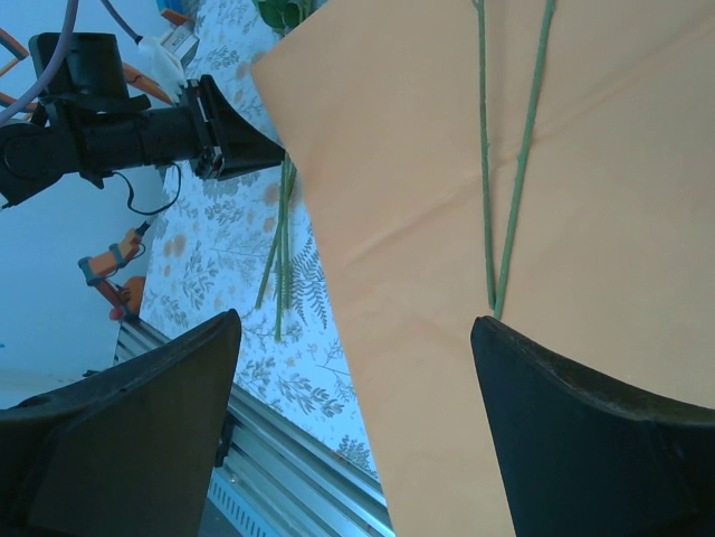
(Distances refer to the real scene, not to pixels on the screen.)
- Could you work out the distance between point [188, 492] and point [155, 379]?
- about 36 millimeters
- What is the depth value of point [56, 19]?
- about 676 millimeters
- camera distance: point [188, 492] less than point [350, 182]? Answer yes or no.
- yes
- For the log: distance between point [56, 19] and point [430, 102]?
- about 643 millimeters
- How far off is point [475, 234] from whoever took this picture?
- about 363 millimeters
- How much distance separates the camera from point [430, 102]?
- about 407 millimeters
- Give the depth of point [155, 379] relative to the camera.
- about 89 millimeters
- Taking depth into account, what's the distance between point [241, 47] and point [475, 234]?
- about 493 millimeters
